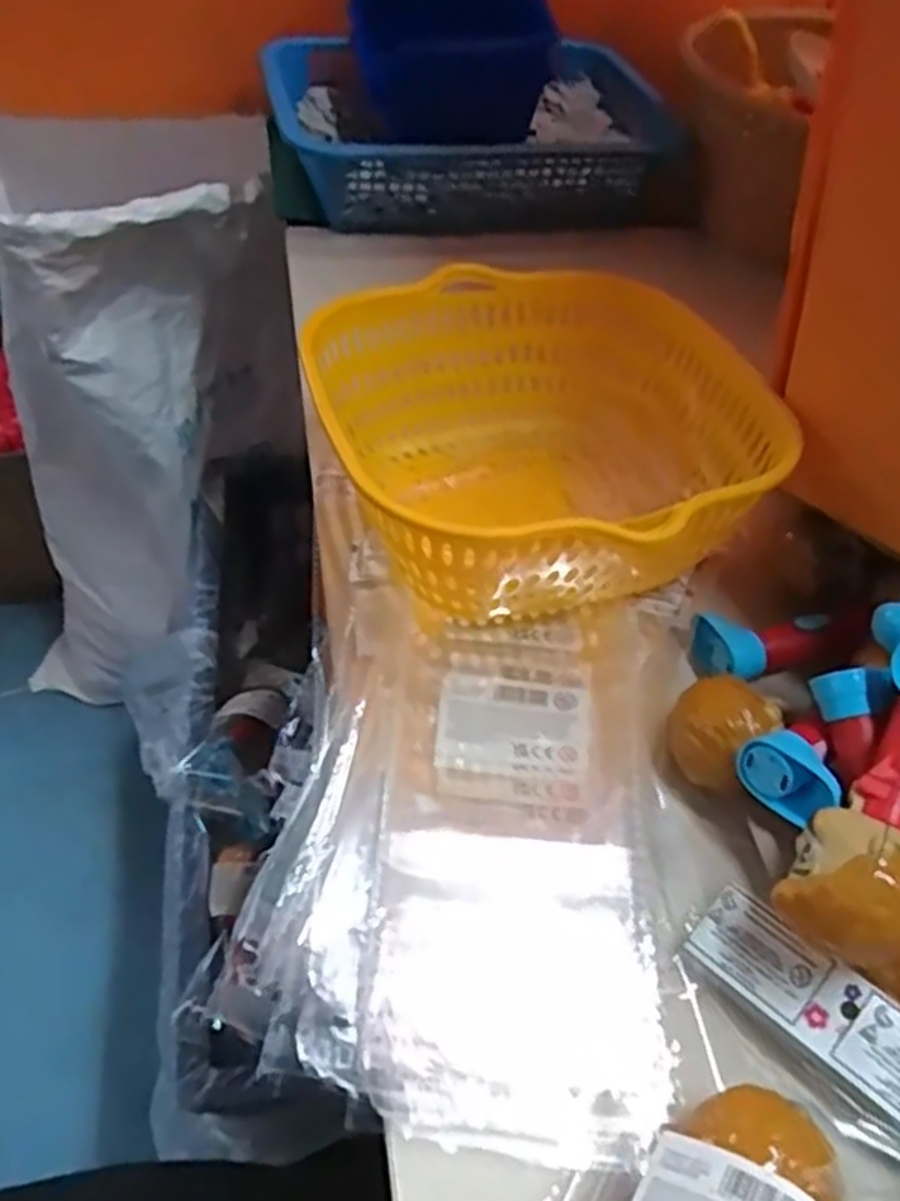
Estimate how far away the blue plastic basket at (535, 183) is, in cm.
66.0
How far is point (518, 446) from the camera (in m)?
0.377
